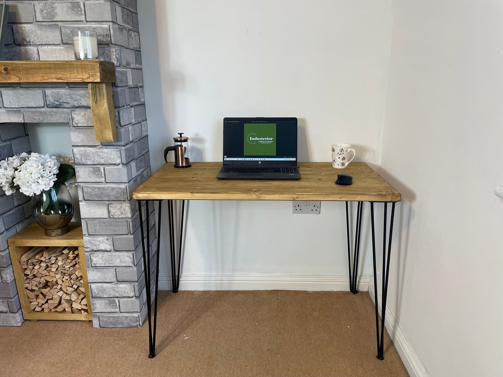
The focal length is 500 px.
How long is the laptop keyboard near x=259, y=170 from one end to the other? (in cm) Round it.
36 centimeters

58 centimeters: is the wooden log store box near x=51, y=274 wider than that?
no

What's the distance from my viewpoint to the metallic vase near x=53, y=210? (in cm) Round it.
239 centimeters

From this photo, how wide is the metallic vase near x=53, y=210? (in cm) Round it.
20 centimeters

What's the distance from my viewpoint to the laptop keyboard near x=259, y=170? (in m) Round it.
2.38 meters

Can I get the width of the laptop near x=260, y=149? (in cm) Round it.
36 centimeters

